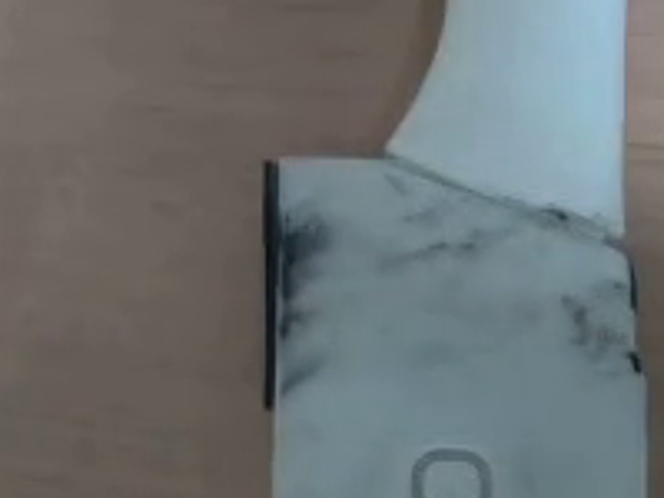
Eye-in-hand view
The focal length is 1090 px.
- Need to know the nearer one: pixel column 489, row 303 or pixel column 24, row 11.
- Pixel column 489, row 303
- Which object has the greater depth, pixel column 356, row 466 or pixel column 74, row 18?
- Pixel column 74, row 18
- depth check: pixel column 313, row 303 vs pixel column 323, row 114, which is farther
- Pixel column 323, row 114
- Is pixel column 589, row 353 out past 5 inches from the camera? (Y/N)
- N
